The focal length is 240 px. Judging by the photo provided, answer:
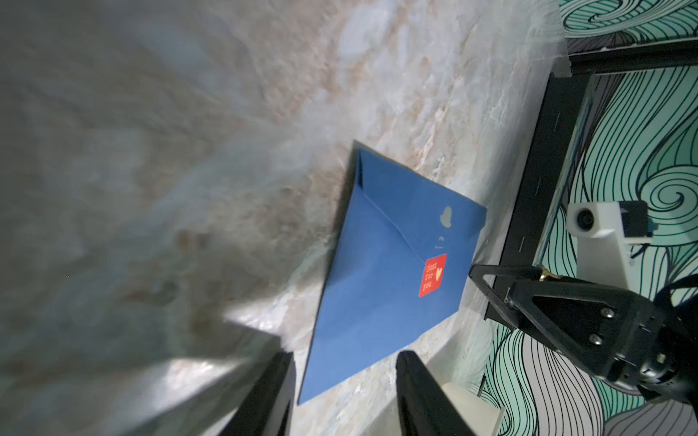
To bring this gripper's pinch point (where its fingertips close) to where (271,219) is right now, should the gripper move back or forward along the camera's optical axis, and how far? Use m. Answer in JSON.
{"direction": "back", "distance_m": 0.018}

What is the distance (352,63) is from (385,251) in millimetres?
83

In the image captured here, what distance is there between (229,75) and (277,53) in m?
0.015

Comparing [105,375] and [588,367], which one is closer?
[105,375]

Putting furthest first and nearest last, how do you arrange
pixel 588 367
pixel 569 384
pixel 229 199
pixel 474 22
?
pixel 569 384 > pixel 588 367 > pixel 474 22 > pixel 229 199

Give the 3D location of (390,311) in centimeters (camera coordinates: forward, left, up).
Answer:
(15.3, -2.9, -5.2)

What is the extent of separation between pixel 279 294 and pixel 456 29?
150 mm

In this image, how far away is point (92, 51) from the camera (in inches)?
1.72

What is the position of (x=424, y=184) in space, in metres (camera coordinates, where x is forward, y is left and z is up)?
(0.145, -0.047, 0.021)

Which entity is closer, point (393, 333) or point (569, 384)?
point (393, 333)

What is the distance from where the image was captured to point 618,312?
0.190 m

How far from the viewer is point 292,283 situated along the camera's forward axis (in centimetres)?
9.0

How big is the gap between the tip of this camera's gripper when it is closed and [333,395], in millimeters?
50

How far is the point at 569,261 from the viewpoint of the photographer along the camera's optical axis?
52.3cm

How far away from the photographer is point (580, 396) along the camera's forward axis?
1.789 feet

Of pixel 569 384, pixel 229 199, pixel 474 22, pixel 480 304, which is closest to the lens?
pixel 229 199

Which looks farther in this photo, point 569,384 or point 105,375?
point 569,384

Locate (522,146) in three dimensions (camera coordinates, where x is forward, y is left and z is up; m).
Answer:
(0.302, -0.219, 0.087)

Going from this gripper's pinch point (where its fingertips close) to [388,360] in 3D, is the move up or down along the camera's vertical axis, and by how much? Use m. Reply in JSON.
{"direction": "down", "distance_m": 0.040}

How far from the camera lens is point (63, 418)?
5.3cm

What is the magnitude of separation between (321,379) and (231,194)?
9.6cm

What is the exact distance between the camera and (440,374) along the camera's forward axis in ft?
0.957

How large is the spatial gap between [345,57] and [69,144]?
7.4cm

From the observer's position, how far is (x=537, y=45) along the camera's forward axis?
242 mm

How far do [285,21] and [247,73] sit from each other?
1.8 centimetres

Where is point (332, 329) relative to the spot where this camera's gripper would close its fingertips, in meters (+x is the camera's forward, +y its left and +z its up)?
(0.019, 0.006, 0.003)

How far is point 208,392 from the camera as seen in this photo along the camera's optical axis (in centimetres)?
7.6
